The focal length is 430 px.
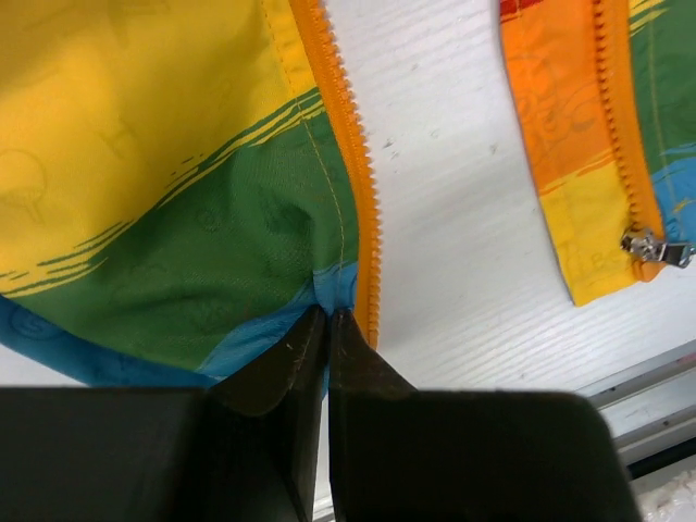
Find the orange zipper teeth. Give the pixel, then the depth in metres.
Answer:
(353, 153), 0.132 metres

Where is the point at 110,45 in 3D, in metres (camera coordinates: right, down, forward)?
(-0.061, -0.058, 0.110)

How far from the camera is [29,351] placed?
0.138m

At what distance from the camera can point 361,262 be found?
0.143 meters

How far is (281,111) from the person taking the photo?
124mm

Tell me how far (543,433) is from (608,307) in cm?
15.7

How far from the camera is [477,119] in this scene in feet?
0.445

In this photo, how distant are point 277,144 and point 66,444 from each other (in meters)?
0.107

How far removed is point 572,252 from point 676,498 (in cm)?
14.3

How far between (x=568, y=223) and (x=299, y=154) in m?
0.096

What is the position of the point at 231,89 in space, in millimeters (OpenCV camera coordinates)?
(-32, -51, 120)

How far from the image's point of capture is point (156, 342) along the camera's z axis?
0.466 feet

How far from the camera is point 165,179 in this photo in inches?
5.03

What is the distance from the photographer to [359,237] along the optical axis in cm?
14.0

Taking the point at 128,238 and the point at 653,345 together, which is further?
the point at 653,345

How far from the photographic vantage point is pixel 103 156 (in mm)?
120

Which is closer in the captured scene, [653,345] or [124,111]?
[124,111]

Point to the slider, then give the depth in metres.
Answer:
[657, 247], 0.152 metres

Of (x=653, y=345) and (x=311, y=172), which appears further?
(x=653, y=345)
